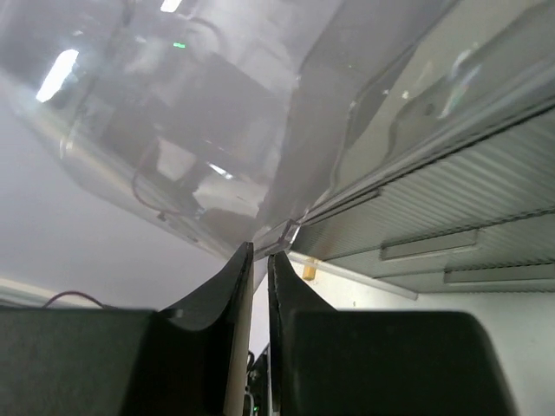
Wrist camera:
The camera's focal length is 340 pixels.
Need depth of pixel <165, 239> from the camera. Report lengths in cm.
Roughly 72.1 centimeters from the viewpoint.
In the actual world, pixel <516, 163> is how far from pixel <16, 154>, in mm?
Estimated: 742 millimeters.
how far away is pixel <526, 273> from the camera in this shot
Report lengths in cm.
The camera is 18.6 centimeters from pixel <526, 273>.
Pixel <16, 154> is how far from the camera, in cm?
I'd estimate 60.2 centimeters.
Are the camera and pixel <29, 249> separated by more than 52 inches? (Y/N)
N.
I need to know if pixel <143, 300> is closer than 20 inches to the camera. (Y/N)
N.
